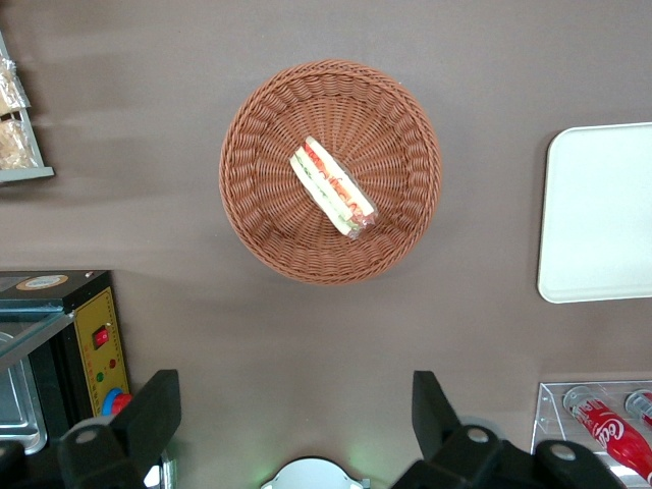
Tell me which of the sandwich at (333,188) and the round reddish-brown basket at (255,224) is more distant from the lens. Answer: The round reddish-brown basket
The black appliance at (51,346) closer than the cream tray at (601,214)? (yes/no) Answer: Yes
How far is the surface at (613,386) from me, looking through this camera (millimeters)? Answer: 669 millimeters
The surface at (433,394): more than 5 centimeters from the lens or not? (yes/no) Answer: Yes
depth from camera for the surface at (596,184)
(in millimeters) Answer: 578 millimeters
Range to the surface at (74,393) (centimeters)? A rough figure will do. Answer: 52 centimeters
